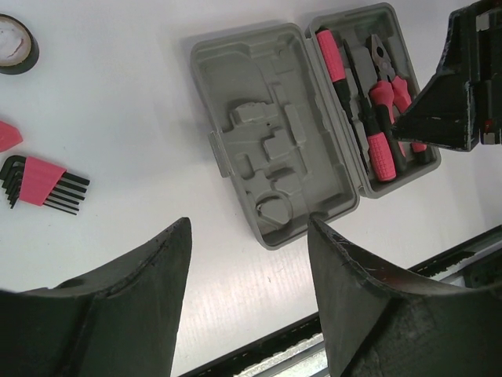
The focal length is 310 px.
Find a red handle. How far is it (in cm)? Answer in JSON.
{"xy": [328, 46], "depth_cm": 31.5}
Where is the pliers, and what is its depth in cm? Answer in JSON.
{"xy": [389, 92], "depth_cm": 33.9}
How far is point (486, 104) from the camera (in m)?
0.211
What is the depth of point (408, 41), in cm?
38.5
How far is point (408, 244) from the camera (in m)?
0.375
